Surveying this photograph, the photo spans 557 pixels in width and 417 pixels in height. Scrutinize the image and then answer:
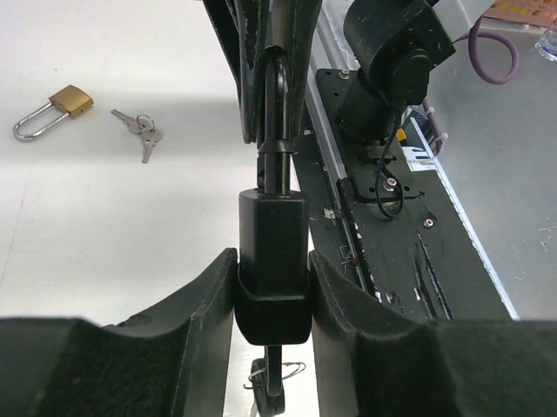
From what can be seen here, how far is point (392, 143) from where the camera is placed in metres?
0.381

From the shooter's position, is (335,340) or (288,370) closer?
(335,340)

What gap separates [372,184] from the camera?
1.121 ft

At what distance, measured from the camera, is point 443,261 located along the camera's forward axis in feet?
1.031

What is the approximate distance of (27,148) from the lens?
0.986 ft

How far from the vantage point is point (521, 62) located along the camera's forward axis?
55.5cm

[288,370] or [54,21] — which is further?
[54,21]

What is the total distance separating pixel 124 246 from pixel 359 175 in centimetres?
22.8

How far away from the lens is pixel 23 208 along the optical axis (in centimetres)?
27.1

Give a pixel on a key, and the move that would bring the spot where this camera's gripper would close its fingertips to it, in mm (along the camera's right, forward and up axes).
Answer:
(268, 404), offset (-1, -26, -52)

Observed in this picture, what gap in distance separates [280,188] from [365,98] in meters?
0.257

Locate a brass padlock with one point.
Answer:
[70, 100]

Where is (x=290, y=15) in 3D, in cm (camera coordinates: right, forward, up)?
(0.3, 10.7, 6.4)

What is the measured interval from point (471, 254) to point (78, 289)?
0.343 metres

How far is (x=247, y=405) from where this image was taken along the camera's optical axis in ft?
0.748

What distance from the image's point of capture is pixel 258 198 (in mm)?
107

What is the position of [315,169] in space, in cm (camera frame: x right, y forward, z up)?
(3.9, 37.5, 4.8)

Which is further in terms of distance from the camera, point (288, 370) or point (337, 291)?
point (288, 370)

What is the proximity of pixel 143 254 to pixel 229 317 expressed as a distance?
17.8 cm

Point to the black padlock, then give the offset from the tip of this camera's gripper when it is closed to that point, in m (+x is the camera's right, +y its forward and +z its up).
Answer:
(272,226), offset (0.001, -0.042, 0.014)
